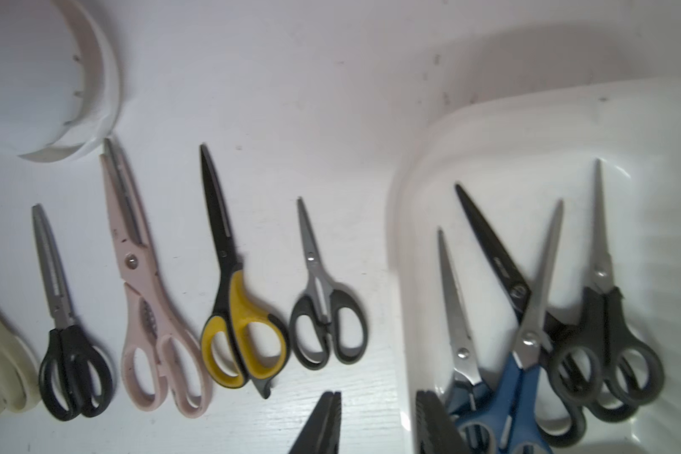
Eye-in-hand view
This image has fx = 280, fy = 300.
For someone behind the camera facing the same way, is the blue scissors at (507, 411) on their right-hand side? yes
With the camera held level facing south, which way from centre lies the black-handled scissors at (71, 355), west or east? east
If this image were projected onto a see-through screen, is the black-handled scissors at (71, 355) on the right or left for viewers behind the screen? right
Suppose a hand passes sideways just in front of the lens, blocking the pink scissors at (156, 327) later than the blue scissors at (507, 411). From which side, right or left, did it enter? right
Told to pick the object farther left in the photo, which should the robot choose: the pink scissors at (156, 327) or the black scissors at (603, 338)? the pink scissors
